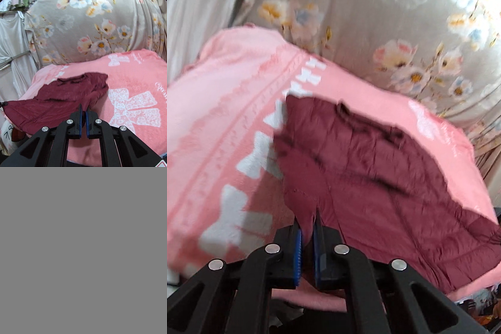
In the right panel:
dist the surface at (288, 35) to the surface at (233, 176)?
~75.0 cm
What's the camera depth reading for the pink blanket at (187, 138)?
~25.6 cm
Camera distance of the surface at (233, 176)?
~25.7 cm
